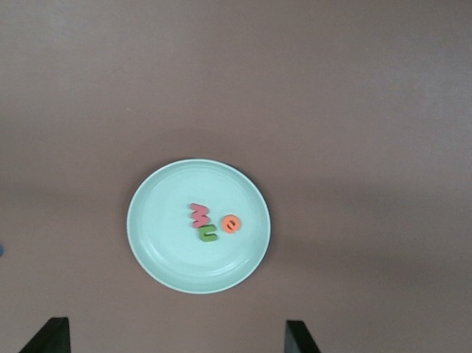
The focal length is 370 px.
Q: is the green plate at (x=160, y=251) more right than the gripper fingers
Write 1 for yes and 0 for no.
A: 0
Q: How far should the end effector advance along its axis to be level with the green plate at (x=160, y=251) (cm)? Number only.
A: 37.1
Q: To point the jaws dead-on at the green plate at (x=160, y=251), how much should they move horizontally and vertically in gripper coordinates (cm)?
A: 5.1 to the left, then 6.7 down
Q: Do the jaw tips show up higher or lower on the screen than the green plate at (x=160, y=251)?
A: lower
